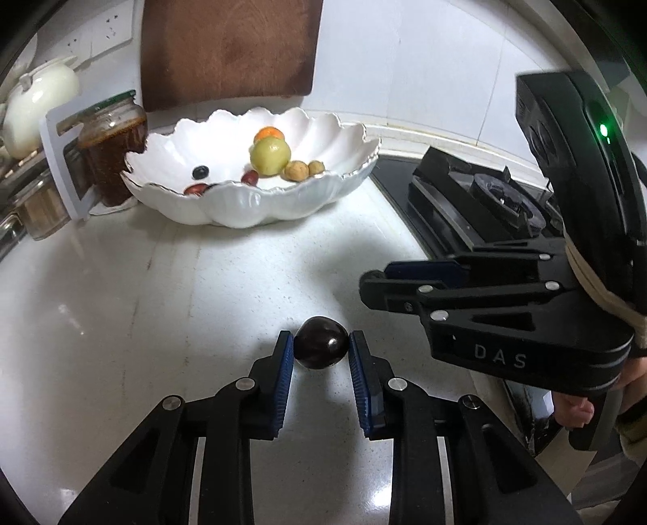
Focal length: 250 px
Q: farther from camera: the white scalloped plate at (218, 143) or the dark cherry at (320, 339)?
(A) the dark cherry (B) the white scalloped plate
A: (B) the white scalloped plate
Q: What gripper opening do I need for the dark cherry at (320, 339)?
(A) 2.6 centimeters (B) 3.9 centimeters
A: (A) 2.6 centimeters
